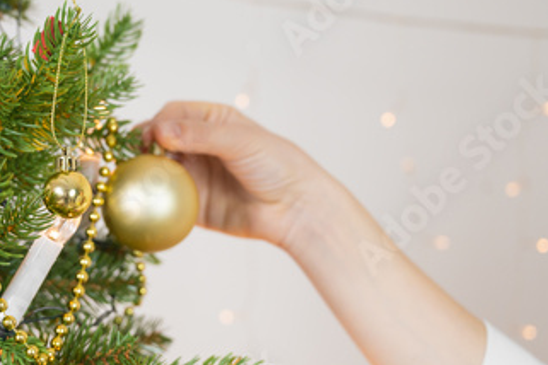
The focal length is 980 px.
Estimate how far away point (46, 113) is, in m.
0.58
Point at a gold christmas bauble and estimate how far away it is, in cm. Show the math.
Location: (151, 203)
Endpoints: (144, 251), (159, 156)
Span in pixels = √((159 - 144)² + (251 - 156)²) = 96 px
Real span ≈ 6.9 cm
Distance from the camera = focal length · real span / span in pixels = 980 · 6.9 / 96 = 70.4 cm
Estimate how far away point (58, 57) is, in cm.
54.5
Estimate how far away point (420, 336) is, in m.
0.81
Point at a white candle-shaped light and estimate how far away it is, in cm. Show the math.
Location: (36, 266)
Endpoints: (0, 319), (67, 219)
Span in pixels = √((67 - 0)² + (319 - 219)²) = 120 px
Real span ≈ 7.3 cm
Distance from the camera = focal length · real span / span in pixels = 980 · 7.3 / 120 = 59.6 cm
